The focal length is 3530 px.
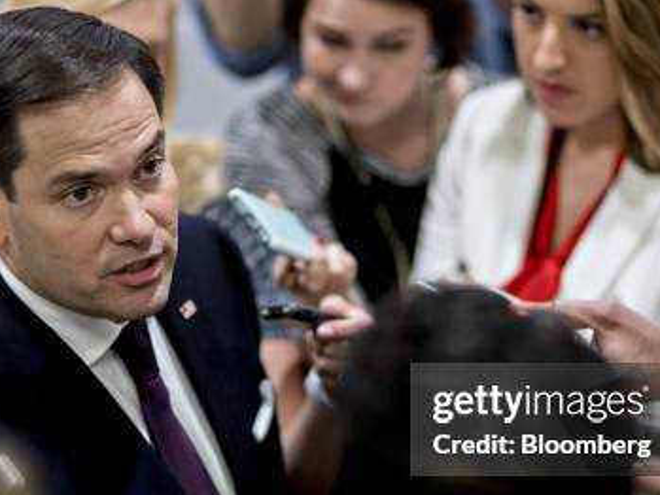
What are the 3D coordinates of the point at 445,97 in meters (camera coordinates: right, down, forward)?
(0.22, -0.29, 6.78)

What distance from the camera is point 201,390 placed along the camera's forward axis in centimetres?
467

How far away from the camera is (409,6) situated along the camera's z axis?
650 cm

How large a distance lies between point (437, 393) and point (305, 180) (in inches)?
118

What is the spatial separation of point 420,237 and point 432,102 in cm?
45

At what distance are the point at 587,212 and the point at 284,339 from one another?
0.55 meters

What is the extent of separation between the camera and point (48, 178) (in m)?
4.21

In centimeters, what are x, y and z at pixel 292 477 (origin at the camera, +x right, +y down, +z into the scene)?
(-5, 33, 513)

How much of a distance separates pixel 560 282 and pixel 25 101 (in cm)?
179

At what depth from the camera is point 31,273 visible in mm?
4330

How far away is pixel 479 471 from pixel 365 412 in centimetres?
18

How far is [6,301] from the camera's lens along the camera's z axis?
14.2 ft

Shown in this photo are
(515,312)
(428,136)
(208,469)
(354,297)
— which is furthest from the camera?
(428,136)

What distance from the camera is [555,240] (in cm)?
590

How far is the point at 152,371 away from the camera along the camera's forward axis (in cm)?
448

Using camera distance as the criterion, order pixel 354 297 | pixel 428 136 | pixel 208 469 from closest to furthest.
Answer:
pixel 208 469 < pixel 354 297 < pixel 428 136

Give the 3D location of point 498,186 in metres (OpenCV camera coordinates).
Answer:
(0.29, -0.11, 6.05)

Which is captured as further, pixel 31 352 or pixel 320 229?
pixel 320 229

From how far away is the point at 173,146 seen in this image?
20.9 ft

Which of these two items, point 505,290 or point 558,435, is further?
point 505,290

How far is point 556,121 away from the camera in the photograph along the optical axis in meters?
5.85

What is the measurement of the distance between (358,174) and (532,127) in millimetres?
620

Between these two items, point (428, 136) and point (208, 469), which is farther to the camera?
point (428, 136)
